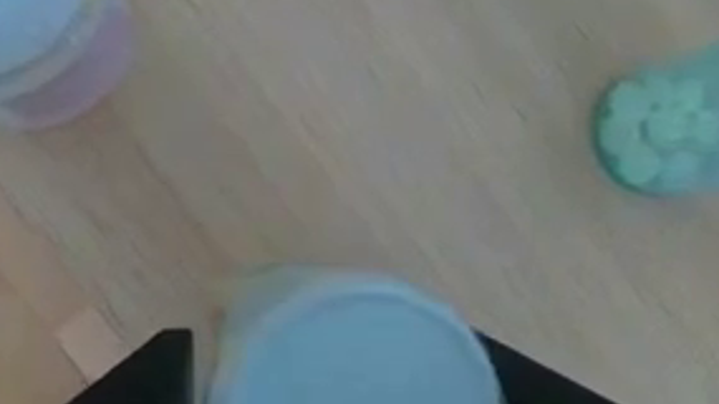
**Question:** From this vantage point, how far off is the point at (581, 132), in mm? Roughly is fine.
**Answer:** About 146 mm.

**Question:** At what distance from the camera does the point at (134, 326) appear, in mm? Roughly is fine.
**Answer:** About 131 mm.

**Question:** depth check: the point at (631, 183) vs the point at (39, 271), which is farther
**Answer:** The point at (39, 271).

**Question:** Give me the direct distance from the point at (321, 165) to the point at (39, 271). [mm] Roughly is fine.
**Answer:** About 166 mm.

**Question:** From the camera, how far is the point at (245, 160), in mm? Roughly is fine.
**Answer:** About 134 mm.

**Question:** I want to know how far the point at (321, 165) is from the camera. [mm] Roughly is fine.
**Answer:** About 137 mm.

**Question:** Looking at this photo, what's the depth of the point at (707, 385), in mm? Roughly is fine.
**Answer:** About 150 mm.

**Question:** How much is the distance from the point at (134, 326) to the point at (581, 132), in mm? Roughly is fine.
**Answer:** About 83 mm.

